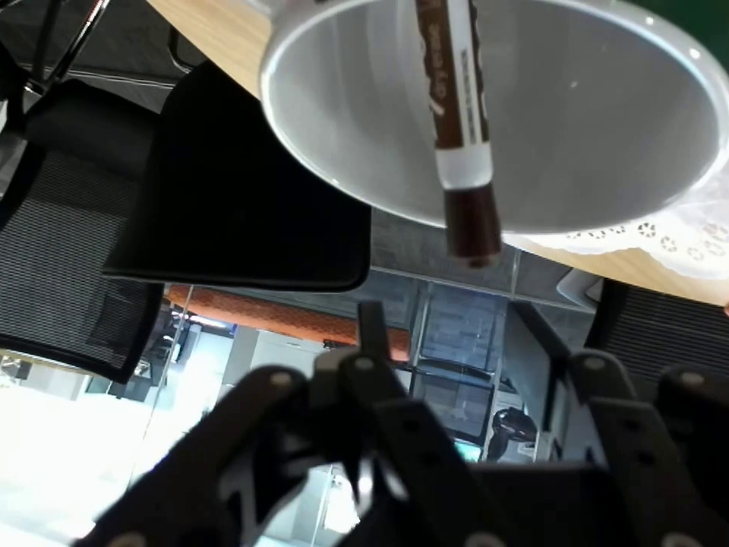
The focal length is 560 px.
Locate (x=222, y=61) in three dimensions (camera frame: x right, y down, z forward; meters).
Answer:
(-0.074, -0.111, 0.288)

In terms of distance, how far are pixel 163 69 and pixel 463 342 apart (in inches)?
115.52

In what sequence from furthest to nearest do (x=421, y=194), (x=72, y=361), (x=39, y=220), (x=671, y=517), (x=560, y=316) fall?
1. (x=560, y=316)
2. (x=72, y=361)
3. (x=39, y=220)
4. (x=421, y=194)
5. (x=671, y=517)

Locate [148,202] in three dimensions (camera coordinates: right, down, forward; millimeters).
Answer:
(-266, -87, 675)

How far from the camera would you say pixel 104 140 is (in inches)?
46.13

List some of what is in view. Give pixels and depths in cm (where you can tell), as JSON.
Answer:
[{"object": "marker", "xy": [456, 83]}, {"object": "mug", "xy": [580, 115], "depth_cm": 18.9}]

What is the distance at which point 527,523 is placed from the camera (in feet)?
0.27

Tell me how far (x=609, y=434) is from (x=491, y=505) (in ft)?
0.10

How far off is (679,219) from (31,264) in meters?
1.39

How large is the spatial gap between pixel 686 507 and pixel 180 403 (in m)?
5.25

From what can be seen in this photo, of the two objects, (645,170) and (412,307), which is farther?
(412,307)

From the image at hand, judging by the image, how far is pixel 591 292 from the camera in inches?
36.36

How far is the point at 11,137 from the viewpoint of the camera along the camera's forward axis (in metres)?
1.06

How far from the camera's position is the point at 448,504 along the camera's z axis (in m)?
0.08

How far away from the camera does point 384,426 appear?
9.6 cm

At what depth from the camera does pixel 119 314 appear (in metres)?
1.46

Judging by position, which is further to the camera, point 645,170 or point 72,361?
point 72,361

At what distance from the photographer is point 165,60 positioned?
71.53 inches
